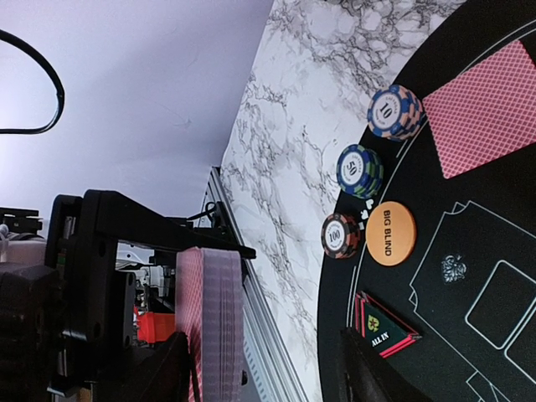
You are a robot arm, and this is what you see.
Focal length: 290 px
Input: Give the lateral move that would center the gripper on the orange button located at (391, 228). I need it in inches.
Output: 3.8 in right
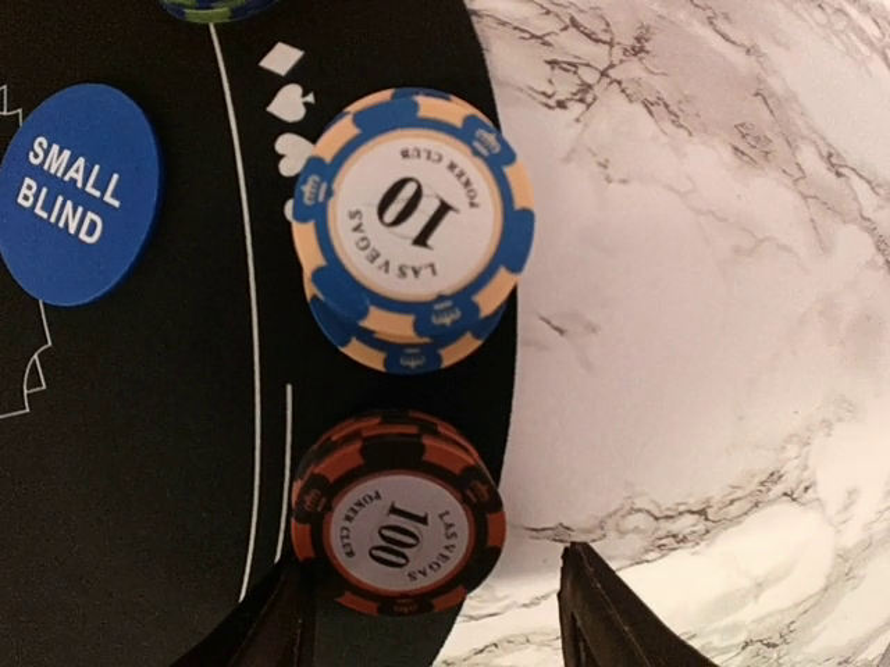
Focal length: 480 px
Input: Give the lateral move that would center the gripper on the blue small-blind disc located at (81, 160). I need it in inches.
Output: 3.0 in left
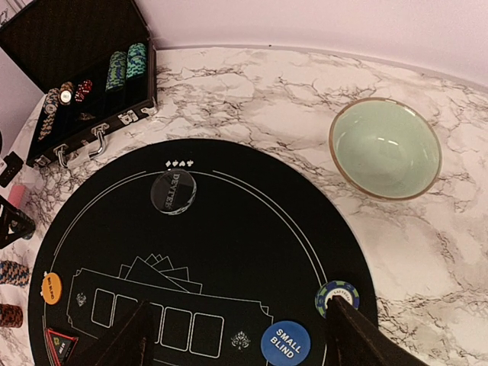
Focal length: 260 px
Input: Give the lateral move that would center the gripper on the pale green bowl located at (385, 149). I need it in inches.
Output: 6.5 in right
